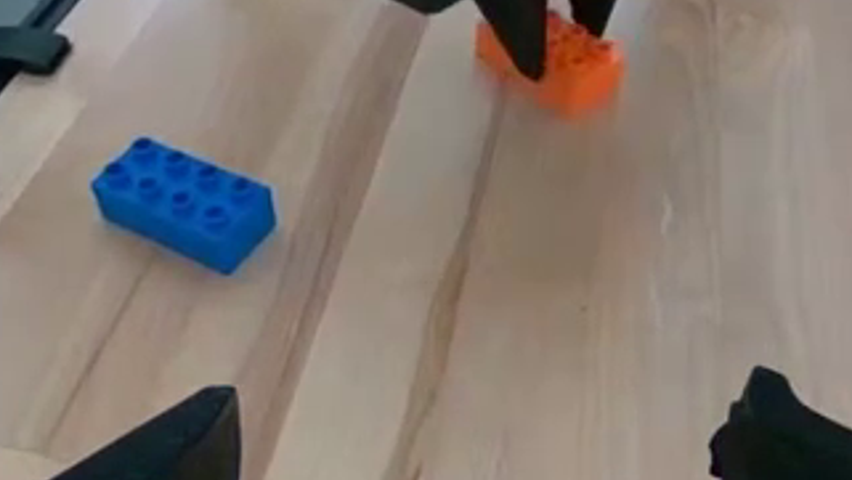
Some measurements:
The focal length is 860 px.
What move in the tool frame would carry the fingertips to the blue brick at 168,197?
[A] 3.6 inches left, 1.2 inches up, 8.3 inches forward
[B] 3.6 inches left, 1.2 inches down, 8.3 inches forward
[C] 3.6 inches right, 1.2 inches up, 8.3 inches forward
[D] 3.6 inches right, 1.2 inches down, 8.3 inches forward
[B]
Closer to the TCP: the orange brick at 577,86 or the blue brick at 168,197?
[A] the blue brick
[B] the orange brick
[A]
